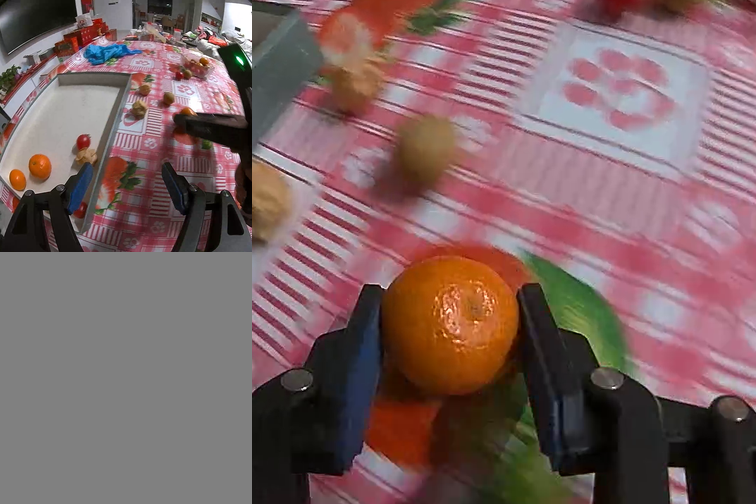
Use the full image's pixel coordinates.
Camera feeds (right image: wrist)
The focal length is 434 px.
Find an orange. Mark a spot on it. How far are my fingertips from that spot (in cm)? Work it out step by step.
Where the fingertips would meet: pixel (452, 309), depth ≈ 12.9 cm
Orange: pixel (451, 325), depth ≈ 10.0 cm
Ahead = object depth - fingertip depth = 10.0 - 12.9 = -2.9 cm
Right of the fingertips ≈ -0.1 cm
Down from the fingertips ≈ -0.4 cm
Straight-line distance = sqrt(ahead^2 + right^2 + down^2) = sqrt((-2.9)^2 + (-0.1)^2 + (-0.4)^2) = 2.9 cm
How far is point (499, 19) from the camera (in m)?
0.199
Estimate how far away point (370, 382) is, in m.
0.093
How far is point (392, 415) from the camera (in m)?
0.118
